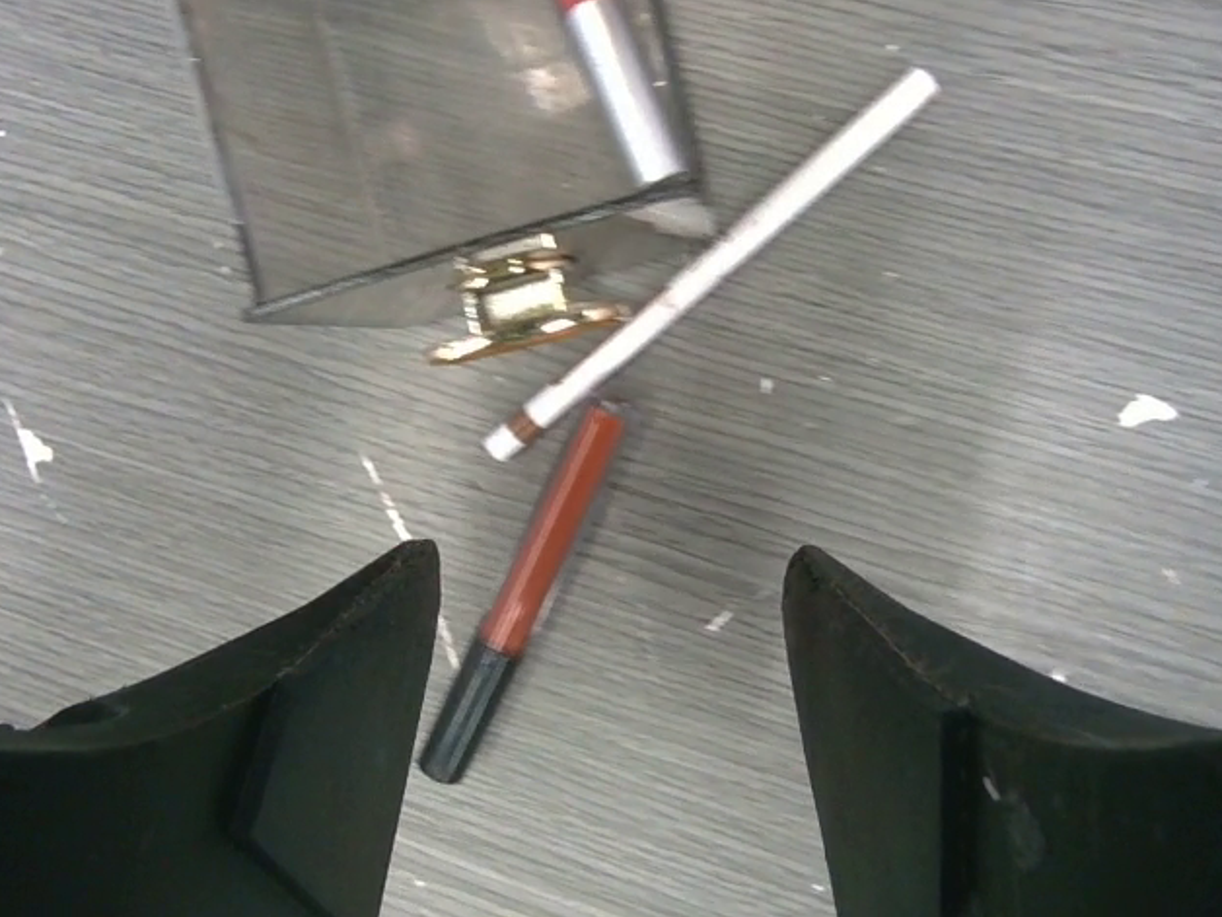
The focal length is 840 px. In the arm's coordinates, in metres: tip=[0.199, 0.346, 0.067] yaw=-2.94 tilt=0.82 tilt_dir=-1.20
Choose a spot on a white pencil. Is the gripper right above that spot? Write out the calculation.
White pencil: at (892, 110)
Going straight down, the gripper lands at: (650, 521)
Offset right in the image ≈ 0.054 m
Offset up in the image ≈ 0.092 m
Image right, in the arm's axes = (cos(yaw), sin(yaw)) = (cos(-2.94), sin(-2.94)) = (-0.980, -0.200)
Image up, in the arm's axes = (-sin(yaw), cos(yaw)) = (0.200, -0.980)
Move = offset right × image right + offset up × image up = 0.054 × (-0.980, -0.200) + 0.092 × (0.200, -0.980) = (-0.035, -0.101) m
New position = tip + move = (0.199, 0.346) + (-0.035, -0.101) = (0.164, 0.245) m
Length of the move = √((-0.035)² + (-0.101)²) = 0.107 m
Lined up (within 0.02 m)? 0.107 ≥ 0.02, so no
